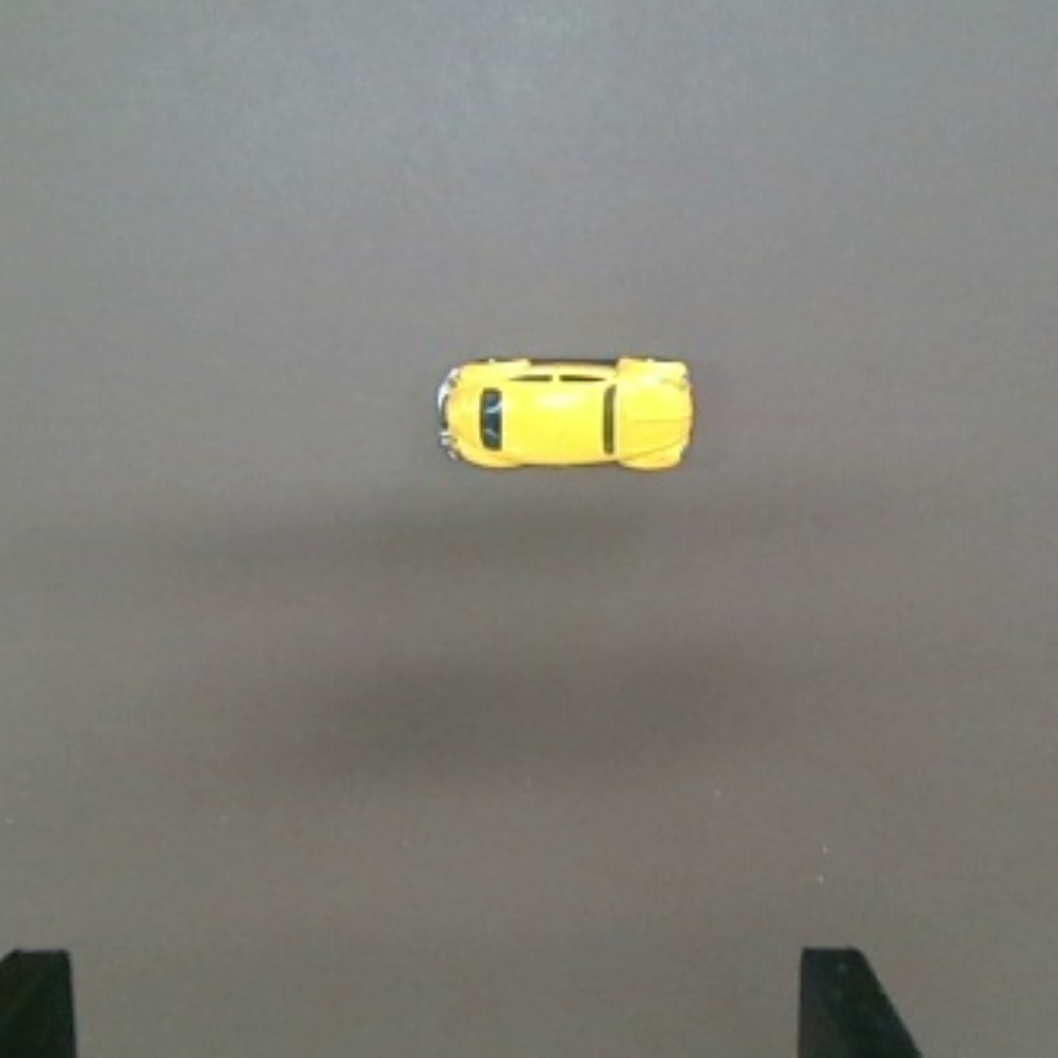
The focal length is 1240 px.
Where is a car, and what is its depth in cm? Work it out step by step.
Location: (570, 414)
Endpoints: (440, 414), (694, 414)
Apparent span = 694 - 440 = 254 px
Physical span ~ 10.9 cm
Depth = focal length * physical span / apparent span = 1240 * 10.9 / 254 = 53.2 cm
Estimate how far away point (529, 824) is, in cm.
59.1
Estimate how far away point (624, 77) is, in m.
0.518
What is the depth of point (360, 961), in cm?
60.6
